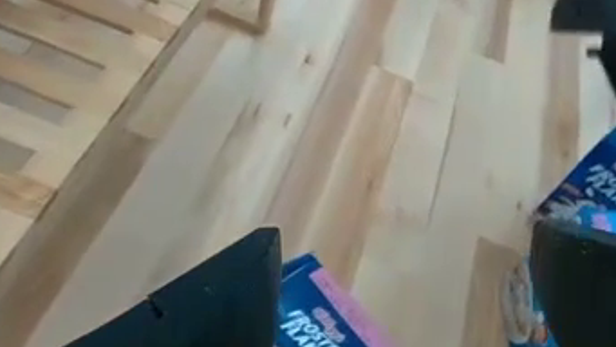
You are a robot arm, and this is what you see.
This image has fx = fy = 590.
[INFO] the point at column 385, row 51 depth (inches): 23.0
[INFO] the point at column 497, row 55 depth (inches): 24.7
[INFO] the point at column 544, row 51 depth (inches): 25.8
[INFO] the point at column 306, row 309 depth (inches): 11.6
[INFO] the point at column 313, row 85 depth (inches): 21.2
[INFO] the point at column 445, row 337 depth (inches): 17.0
